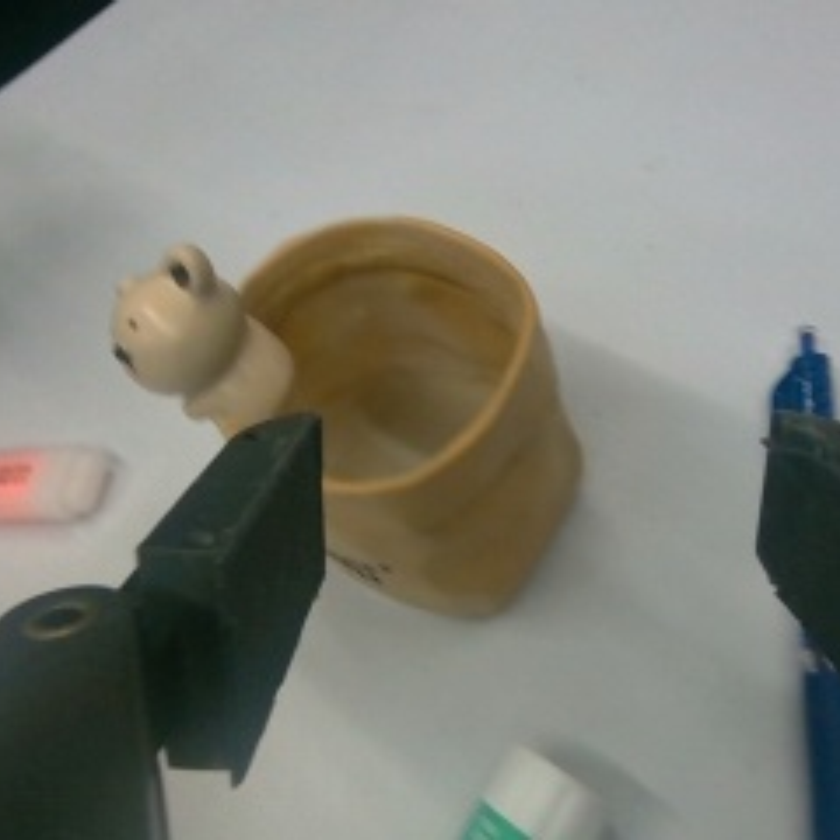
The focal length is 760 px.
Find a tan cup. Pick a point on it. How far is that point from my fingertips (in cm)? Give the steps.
Where the fingertips would meet: at (534, 463), depth ≈ 11.2 cm
Tan cup: at (397, 306), depth ≈ 19.6 cm
Ahead = object depth - fingertip depth = 19.6 - 11.2 = 8.4 cm
Right of the fingertips ≈ -2.9 cm
Down from the fingertips ≈ -3.5 cm
Total distance = √(ahead² + right² + down²) = √(8.4² + (-2.9)² + (-3.5)²) = 9.6 cm
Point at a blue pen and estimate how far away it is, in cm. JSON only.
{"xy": [803, 390], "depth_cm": 20.2}
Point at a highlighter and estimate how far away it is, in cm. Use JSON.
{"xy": [19, 484], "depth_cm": 24.9}
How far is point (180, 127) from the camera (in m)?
0.369
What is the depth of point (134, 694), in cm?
5.7
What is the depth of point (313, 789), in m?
0.188
